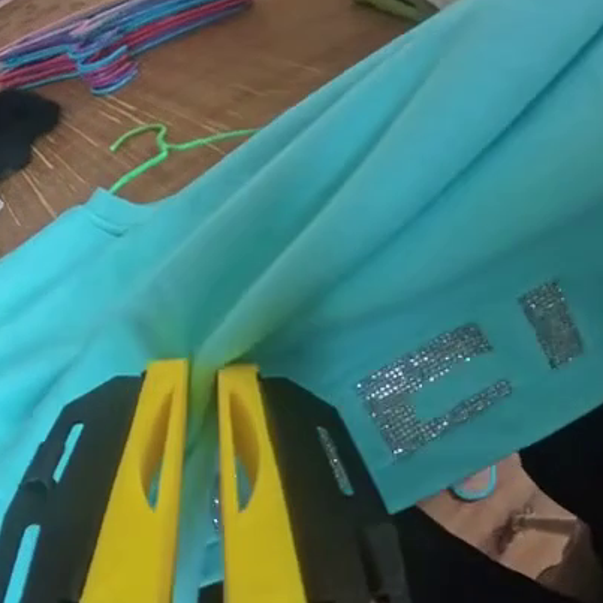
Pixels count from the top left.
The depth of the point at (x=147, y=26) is 0.570 m.
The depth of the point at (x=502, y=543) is 0.681 m.
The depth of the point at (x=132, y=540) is 0.062 m.
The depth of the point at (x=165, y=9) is 0.563 m.
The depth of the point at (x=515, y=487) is 0.738 m.
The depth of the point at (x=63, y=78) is 0.605 m.
